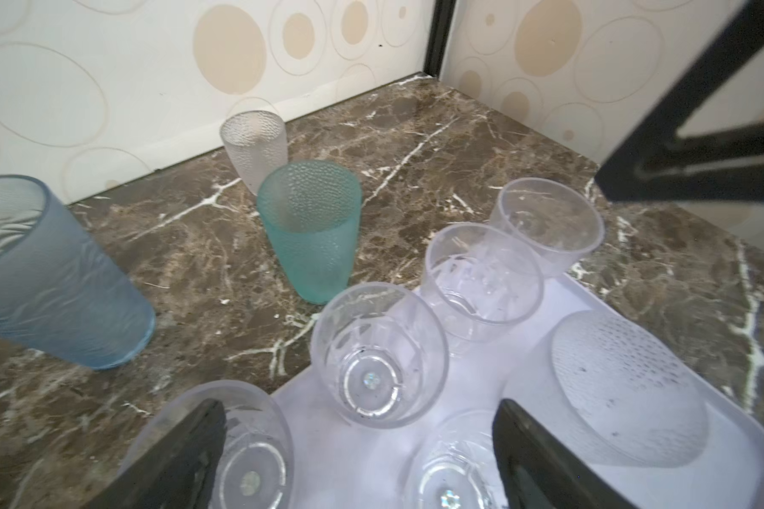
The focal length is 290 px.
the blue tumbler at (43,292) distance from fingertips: 20.9 cm.
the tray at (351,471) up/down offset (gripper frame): Down 14.1 cm.
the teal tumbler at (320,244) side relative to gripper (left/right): Left.
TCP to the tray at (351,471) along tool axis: 6.0 cm.
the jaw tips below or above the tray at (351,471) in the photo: Above.
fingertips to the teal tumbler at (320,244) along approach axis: 12.5 cm.
